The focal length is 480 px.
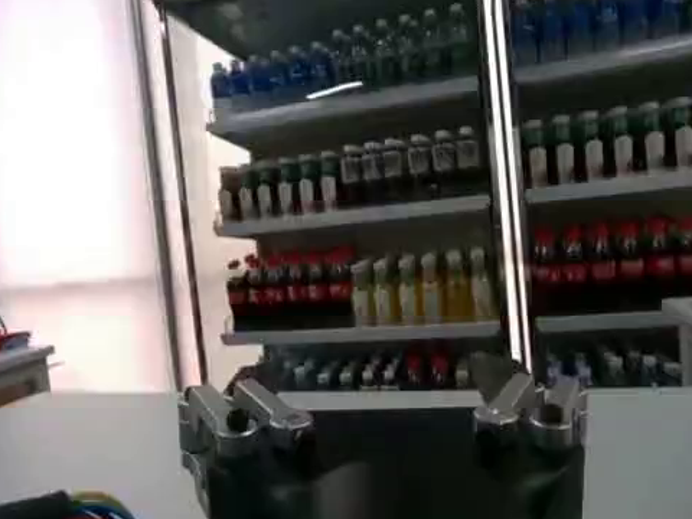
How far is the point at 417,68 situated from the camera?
1.43 meters

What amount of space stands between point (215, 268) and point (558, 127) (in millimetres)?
1640

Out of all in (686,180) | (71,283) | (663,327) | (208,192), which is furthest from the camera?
(71,283)

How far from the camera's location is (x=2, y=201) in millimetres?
2711

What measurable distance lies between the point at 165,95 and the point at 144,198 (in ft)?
1.67

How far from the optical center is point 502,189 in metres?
1.18

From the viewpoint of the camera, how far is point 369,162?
57.40 inches

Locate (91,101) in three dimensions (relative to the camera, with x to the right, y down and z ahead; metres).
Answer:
(-1.298, -0.804, 2.495)

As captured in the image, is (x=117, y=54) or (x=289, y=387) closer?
(x=289, y=387)

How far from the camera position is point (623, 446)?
1.441 ft

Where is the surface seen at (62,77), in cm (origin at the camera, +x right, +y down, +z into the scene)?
(-147.0, -94.5, 254.2)

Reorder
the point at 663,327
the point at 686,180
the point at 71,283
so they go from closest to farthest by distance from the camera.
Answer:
1. the point at 686,180
2. the point at 663,327
3. the point at 71,283

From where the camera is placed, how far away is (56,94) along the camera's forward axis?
8.396ft

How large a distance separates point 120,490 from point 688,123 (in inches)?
57.33

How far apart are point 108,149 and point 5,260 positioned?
36.57 inches

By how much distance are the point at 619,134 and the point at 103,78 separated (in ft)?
7.80

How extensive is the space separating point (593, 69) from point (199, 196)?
1.75 metres

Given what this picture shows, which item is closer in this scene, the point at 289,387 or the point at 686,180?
the point at 686,180

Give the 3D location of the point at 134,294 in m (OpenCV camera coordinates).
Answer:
(-1.072, 0.181, 2.466)

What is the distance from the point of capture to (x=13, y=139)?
104.85 inches

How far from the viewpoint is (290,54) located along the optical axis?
1553 mm

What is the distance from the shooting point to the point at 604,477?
391 mm
